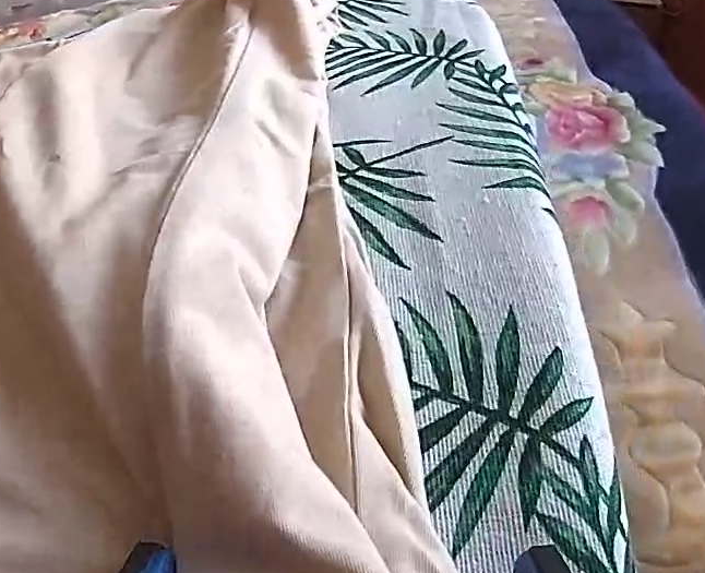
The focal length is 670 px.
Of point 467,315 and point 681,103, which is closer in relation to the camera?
point 467,315

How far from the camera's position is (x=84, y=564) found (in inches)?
4.65

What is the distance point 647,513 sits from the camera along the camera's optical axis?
391mm

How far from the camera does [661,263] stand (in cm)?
57.7

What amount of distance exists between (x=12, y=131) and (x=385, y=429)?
17.6 cm

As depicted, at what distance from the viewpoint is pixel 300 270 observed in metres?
0.171

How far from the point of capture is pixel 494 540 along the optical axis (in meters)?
0.124

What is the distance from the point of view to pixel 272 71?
24.9cm

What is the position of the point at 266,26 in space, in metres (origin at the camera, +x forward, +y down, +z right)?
(0.276, -0.113, -0.036)

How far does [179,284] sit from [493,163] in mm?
120

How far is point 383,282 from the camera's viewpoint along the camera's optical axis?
7.16 inches

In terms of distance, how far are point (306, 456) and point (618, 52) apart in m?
1.041

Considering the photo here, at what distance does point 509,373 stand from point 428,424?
0.024 m

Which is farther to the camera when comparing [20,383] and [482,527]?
[20,383]

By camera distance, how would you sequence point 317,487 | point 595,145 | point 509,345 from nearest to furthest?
point 317,487 < point 509,345 < point 595,145

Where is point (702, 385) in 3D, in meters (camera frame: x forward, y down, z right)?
(0.466, 0.068, 0.267)

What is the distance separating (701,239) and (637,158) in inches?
6.12

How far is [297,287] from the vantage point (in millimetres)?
167

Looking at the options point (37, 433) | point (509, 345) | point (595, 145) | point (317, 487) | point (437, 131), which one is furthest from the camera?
point (595, 145)

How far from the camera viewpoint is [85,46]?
0.283m

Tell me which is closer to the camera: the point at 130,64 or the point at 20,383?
the point at 20,383

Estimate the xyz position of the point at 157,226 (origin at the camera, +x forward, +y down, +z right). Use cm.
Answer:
(16.8, -1.6, -4.9)

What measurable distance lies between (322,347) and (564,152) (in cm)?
64.9
